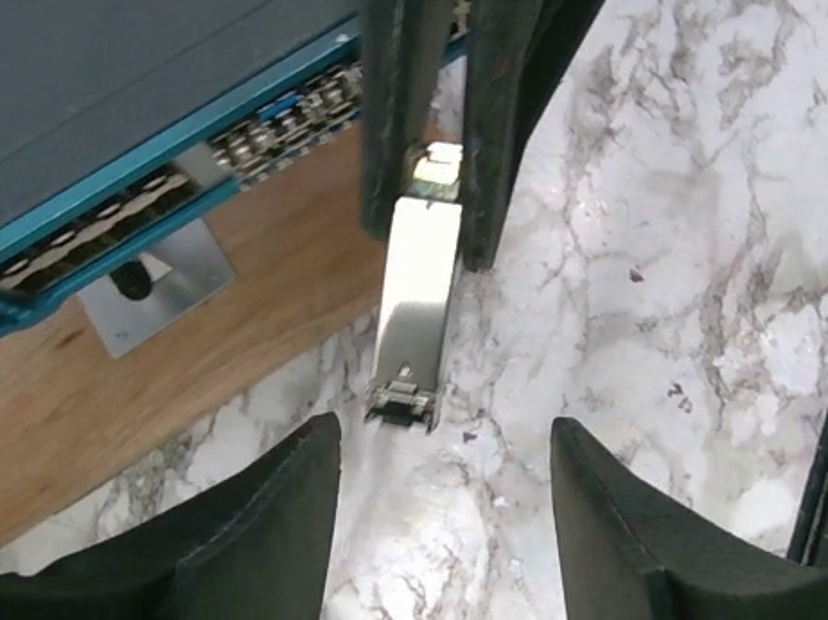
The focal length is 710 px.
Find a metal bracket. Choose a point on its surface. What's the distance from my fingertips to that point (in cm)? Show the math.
Where the fingertips would meet: at (444, 434), depth ≈ 14.9 cm
Metal bracket: at (189, 268), depth ≈ 47.6 cm
Ahead = object depth - fingertip depth = 47.6 - 14.9 = 32.7 cm
Right of the fingertips ≈ -18.8 cm
Down from the fingertips ≈ -7.1 cm
Straight-line distance = sqrt(ahead^2 + right^2 + down^2) = sqrt(32.7^2 + (-18.8)^2 + (-7.1)^2) = 38.4 cm
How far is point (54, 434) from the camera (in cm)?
46.6
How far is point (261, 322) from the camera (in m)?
0.47
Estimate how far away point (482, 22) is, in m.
0.11
